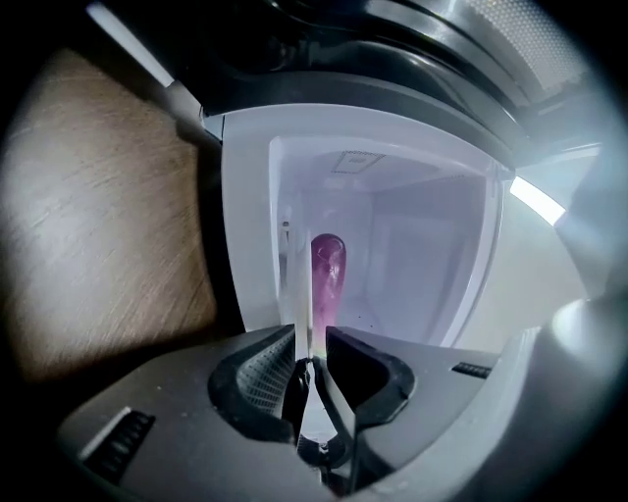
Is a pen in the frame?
No.

How far is the long purple eggplant from me, looking through this camera? Answer in a sentence.
In this image, the depth of the long purple eggplant is roughly 0.138 m.

